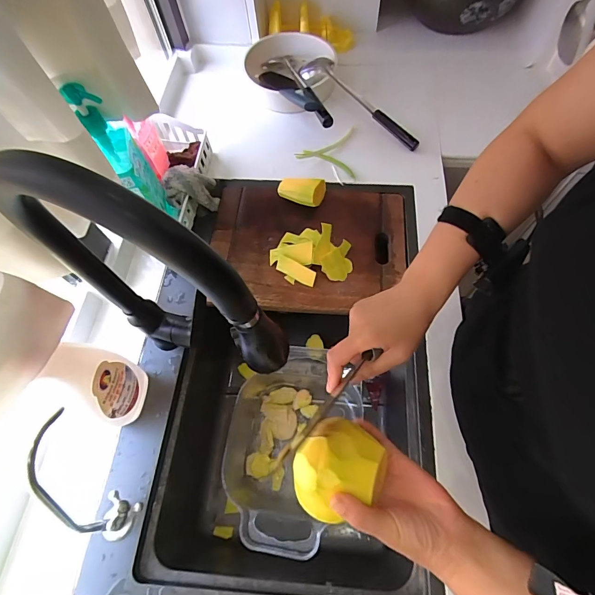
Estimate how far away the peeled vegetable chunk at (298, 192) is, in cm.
69.5
